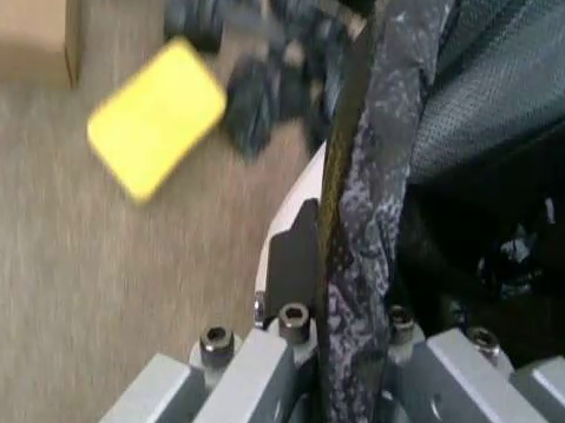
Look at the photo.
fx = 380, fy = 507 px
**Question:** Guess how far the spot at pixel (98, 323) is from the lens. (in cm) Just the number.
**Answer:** 31.6

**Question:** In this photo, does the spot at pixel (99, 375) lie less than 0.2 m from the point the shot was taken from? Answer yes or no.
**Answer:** No

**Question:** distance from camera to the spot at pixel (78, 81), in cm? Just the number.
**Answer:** 34.7

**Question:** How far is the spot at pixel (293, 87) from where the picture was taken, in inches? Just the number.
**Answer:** 16.7

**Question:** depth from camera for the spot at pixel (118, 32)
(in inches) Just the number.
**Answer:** 14.5

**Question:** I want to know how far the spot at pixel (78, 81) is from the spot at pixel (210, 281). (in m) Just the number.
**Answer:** 0.178

